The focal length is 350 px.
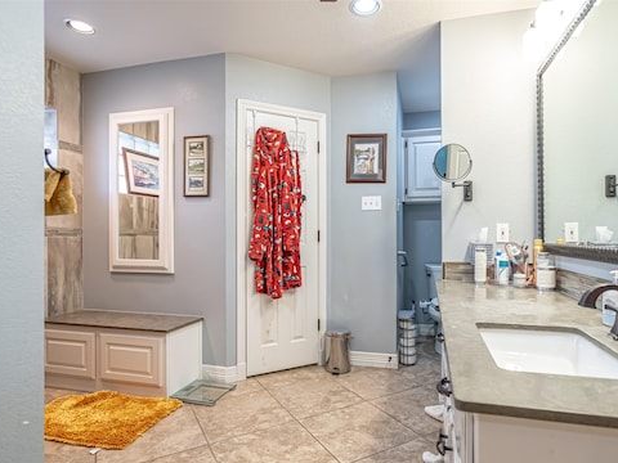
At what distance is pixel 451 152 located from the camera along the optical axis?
2088mm

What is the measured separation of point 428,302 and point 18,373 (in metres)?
3.13

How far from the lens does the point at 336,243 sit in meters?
3.01

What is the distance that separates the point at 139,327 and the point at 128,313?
0.54 m

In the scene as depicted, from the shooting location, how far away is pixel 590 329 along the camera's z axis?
3.30ft

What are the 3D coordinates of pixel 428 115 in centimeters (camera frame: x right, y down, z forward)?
(137, -133, 394)

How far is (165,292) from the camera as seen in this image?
2.89 meters

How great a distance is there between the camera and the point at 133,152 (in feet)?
9.83

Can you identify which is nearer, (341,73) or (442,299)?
(442,299)

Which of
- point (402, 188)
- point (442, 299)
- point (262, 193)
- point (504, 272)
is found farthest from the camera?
point (402, 188)

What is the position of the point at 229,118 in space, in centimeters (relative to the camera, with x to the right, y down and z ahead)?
(-60, -87, 274)

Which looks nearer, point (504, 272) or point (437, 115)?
point (504, 272)

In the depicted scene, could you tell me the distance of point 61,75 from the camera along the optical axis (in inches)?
117

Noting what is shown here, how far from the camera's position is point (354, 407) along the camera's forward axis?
7.33 ft

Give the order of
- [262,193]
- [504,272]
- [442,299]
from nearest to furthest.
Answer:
[442,299] → [504,272] → [262,193]

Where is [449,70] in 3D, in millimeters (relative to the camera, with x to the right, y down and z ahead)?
(896, -1022, 2167)

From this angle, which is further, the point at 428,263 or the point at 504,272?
the point at 428,263

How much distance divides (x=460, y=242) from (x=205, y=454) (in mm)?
1836

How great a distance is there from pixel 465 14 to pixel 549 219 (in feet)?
4.42

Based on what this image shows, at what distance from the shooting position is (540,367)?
1.01 m

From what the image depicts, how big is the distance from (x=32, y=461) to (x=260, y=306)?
1.99m

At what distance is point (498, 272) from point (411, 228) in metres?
2.02

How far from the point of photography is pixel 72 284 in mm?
3045
